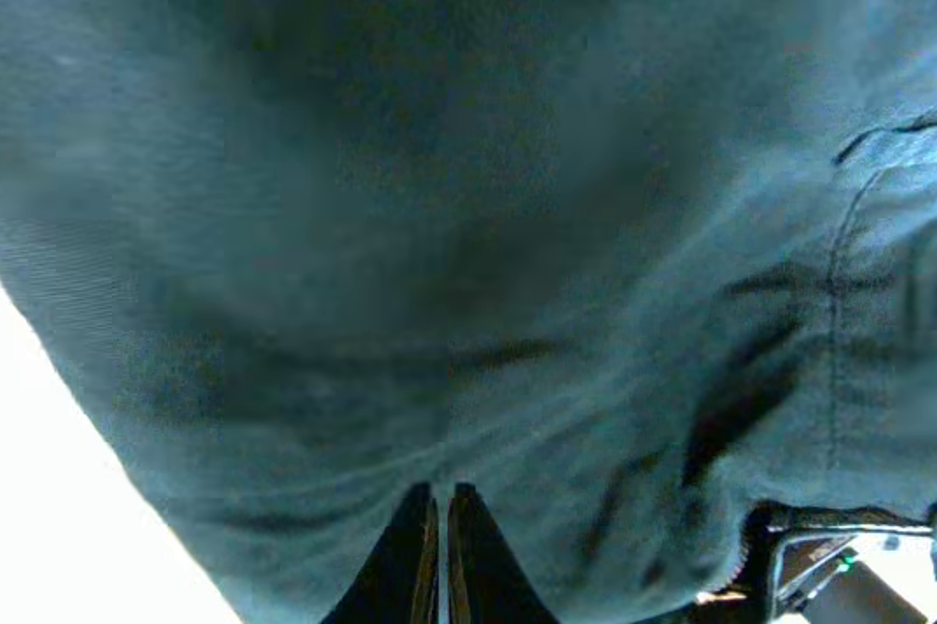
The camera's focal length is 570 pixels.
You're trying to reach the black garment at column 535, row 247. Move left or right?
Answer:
Right
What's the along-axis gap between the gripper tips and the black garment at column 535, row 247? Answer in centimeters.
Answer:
4.4 cm
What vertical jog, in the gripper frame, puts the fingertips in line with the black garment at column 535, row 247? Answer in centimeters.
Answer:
3.1 cm up
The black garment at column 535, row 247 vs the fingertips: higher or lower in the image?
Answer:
Higher
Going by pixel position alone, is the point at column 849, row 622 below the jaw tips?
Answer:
Yes
